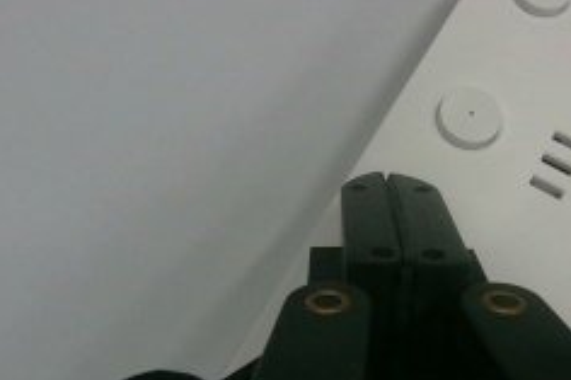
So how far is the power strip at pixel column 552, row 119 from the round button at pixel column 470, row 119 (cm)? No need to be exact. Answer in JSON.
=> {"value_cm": 2}
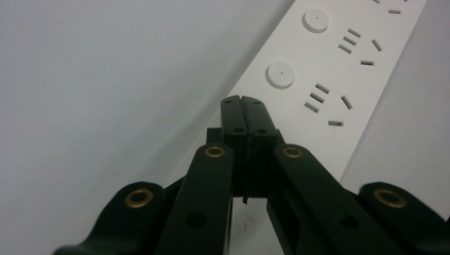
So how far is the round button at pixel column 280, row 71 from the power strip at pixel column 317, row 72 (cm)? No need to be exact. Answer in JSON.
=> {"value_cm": 2}
